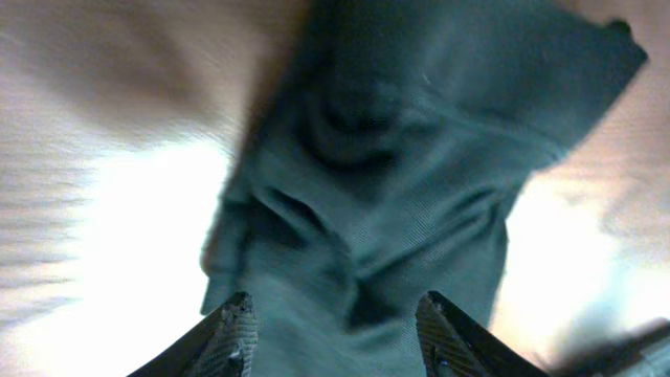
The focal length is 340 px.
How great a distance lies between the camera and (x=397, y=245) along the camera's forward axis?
6.01 inches

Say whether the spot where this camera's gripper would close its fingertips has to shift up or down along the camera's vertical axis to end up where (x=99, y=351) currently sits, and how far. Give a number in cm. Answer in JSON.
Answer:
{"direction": "down", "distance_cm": 4.1}

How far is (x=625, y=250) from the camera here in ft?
1.050

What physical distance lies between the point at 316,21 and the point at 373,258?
0.344ft

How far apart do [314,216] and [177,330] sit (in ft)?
0.305

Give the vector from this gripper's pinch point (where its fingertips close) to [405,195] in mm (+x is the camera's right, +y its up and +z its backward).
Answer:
(30, 31, -51)

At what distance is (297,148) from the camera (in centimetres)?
14.4

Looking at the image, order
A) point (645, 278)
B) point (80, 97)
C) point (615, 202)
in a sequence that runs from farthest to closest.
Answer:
point (645, 278) > point (615, 202) > point (80, 97)

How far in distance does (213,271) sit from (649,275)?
44.1cm

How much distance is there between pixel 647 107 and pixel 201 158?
0.319 metres

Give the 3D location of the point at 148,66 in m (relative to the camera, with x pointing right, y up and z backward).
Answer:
(-0.071, 0.046, -0.125)

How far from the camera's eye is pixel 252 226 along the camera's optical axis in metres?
0.147

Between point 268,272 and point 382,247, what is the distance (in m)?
0.050

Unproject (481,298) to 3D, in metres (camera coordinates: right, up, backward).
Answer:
(0.078, -0.060, -0.186)

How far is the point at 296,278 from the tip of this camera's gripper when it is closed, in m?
0.051

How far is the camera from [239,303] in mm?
85

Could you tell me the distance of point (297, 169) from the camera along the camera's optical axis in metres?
0.143

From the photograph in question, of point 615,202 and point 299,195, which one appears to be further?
point 615,202

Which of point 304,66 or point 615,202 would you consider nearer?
point 304,66

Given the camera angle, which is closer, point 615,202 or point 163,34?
point 163,34

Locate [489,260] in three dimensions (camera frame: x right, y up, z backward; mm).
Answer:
(80, -37, -179)

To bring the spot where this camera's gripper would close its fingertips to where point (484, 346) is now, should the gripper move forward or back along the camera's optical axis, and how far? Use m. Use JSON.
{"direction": "back", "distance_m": 0.032}

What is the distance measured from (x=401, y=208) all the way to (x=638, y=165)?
0.260 metres

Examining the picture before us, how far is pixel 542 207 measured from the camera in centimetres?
24.8

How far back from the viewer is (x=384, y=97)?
0.456 feet

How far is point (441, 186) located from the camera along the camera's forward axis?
15.2 cm

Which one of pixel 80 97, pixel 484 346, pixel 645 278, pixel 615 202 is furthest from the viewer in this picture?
pixel 645 278
